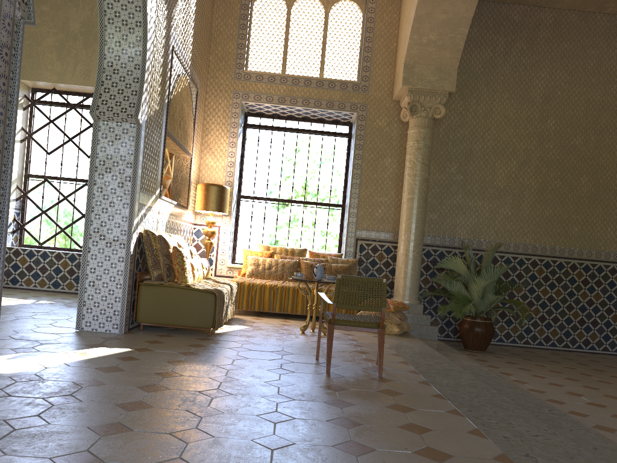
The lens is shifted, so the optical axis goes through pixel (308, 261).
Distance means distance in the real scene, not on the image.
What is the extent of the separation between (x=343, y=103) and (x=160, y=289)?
7.04 metres

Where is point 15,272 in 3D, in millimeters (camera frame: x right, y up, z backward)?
(-6996, -274, -12733)

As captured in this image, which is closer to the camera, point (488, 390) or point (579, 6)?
point (488, 390)

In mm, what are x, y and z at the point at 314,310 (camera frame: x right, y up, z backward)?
(117, -913, -9855)

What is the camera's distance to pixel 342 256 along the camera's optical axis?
44.0 feet

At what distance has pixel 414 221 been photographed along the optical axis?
39.6 feet

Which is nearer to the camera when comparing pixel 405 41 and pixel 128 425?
pixel 128 425

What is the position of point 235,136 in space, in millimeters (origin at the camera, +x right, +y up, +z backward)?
(-1763, 3003, -12848)

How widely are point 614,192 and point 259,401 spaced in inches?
465

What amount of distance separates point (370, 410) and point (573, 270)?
399 inches

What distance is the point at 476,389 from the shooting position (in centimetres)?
632

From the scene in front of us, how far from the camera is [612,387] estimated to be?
9042mm

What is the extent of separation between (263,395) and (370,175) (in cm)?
870

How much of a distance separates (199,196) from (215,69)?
334 centimetres

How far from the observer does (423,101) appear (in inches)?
472

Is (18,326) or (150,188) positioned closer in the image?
(18,326)

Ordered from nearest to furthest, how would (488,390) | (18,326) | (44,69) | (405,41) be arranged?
(488,390) < (18,326) < (405,41) < (44,69)

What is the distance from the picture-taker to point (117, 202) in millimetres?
7845

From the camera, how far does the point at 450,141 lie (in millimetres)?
13015

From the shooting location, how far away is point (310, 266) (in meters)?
12.2

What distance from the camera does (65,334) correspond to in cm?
750

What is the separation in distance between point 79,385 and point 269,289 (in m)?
6.75

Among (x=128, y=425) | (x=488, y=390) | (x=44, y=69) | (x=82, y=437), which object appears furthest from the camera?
(x=44, y=69)
